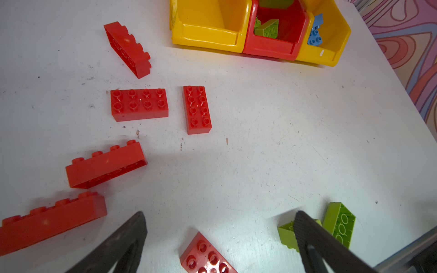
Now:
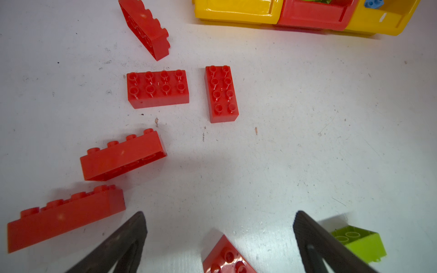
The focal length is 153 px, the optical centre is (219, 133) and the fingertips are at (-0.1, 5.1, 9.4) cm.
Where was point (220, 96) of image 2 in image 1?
[196, 112]
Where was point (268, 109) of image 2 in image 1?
[237, 123]
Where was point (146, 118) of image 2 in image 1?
[128, 130]
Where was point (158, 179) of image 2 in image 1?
[139, 186]
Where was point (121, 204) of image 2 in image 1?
[103, 210]
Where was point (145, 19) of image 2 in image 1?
[129, 43]
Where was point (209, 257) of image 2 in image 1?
[186, 252]
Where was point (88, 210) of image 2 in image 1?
[73, 214]
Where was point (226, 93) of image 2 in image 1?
[201, 109]
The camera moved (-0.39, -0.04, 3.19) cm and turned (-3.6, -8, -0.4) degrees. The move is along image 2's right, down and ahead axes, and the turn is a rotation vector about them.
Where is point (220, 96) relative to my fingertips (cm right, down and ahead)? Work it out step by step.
In image 1: (196, 112)
Lens distortion: small
With the camera's turn undone = (196, 112) rotated by (3.6, 8, 0.4) degrees = (218, 102)
Parallax in y = 102 - 96 = 6 px, too small to triangulate
Depth ≈ 17.7 cm
Right of the camera ≈ 0.1 cm
Down from the camera ≈ -4.0 cm
Offset = (right, down, depth) - fingertips = (0.1, -4.0, 17.7) - (-0.1, 5.1, 9.4) = (0.2, -9.1, 8.3) cm
Between the fingers? no
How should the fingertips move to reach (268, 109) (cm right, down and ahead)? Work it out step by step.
In image 1: (237, 123)
Lens distortion: small
With the camera's turn undone = (237, 123) rotated by (3.6, 8, 0.4) degrees = (259, 113)
Parallax in x = 259 - 268 = -9 px, too small to triangulate
Depth ≈ 21.1 cm
Right of the camera ≈ 6.7 cm
Down from the camera ≈ -3.1 cm
Offset = (right, down, depth) - fingertips = (6.7, -3.1, 21.1) - (-0.1, 5.1, 9.4) = (6.8, -8.2, 11.7) cm
Between the fingers? no
